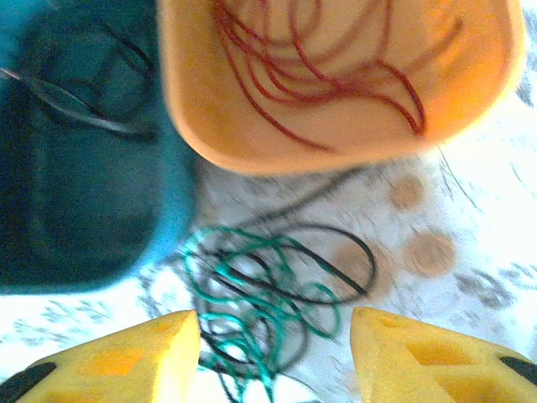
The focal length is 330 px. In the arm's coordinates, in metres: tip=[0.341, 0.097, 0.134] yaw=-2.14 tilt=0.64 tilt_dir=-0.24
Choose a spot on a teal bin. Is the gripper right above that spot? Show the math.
Teal bin: at (97, 201)
Where the gripper would land: (316, 286)
Gap right in the picture ≈ -0.161 m
Gap up in the picture ≈ 0.063 m
Picture right, in the arm's axes = (cos(yaw), sin(yaw)) = (cos(-2.14), sin(-2.14)) = (-0.539, -0.842)
Picture up, in the arm's axes = (-sin(yaw), cos(yaw)) = (0.842, -0.539)
Move = gap right × picture right + gap up × picture up = -0.161 × (-0.539, -0.842) + 0.063 × (0.842, -0.539) = (0.140, 0.102) m
New position = tip + move = (0.341, 0.097) + (0.140, 0.102) = (0.481, 0.199) m
Length of the move = √(0.140² + 0.102²) = 0.173 m
Lined up (within 0.02 m)? 0.173 ≥ 0.02, so no
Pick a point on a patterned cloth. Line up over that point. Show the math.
Patterned cloth: at (445, 216)
Where the gripper would land: (316, 286)
Gap right in the picture ≈ 0.079 m
Gap up in the picture ≈ 0.042 m
Picture right, in the arm's axes = (cos(yaw), sin(yaw)) = (cos(-2.14), sin(-2.14)) = (-0.539, -0.842)
Picture up, in the arm's axes = (-sin(yaw), cos(yaw)) = (0.842, -0.539)
Move = gap right × picture right + gap up × picture up = 0.079 × (-0.539, -0.842) + 0.042 × (0.842, -0.539) = (-0.007, -0.089) m
New position = tip + move = (0.341, 0.097) + (-0.007, -0.089) = (0.334, 0.008) m
Length of the move = √((-0.007)² + (-0.089)²) = 0.089 m
Already lined up (within 0.02 m)? 0.089 ≥ 0.02, so no
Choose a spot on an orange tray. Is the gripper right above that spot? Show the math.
Orange tray: at (461, 83)
Where the gripper would land: (316, 286)
Gap right in the picture ≈ 0.085 m
Gap up in the picture ≈ 0.109 m
Picture right, in the arm's axes = (cos(yaw), sin(yaw)) = (cos(-2.14), sin(-2.14)) = (-0.539, -0.842)
Picture up, in the arm's axes = (-sin(yaw), cos(yaw)) = (0.842, -0.539)
Move = gap right × picture right + gap up × picture up = 0.085 × (-0.539, -0.842) + 0.109 × (0.842, -0.539) = (0.046, -0.130) m
New position = tip + move = (0.341, 0.097) + (0.046, -0.130) = (0.387, -0.033) m
Length of the move = √(0.046² + (-0.130)²) = 0.138 m
Lined up (within 0.02 m)? 0.138 ≥ 0.02, so no
